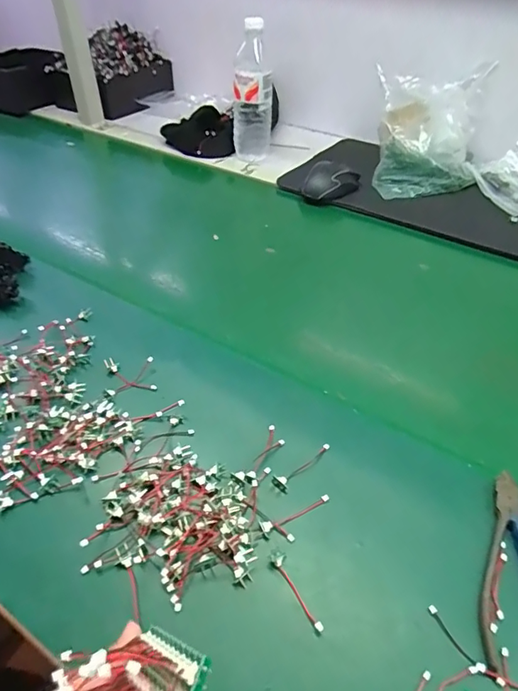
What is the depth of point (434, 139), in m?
0.75
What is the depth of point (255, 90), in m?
0.83
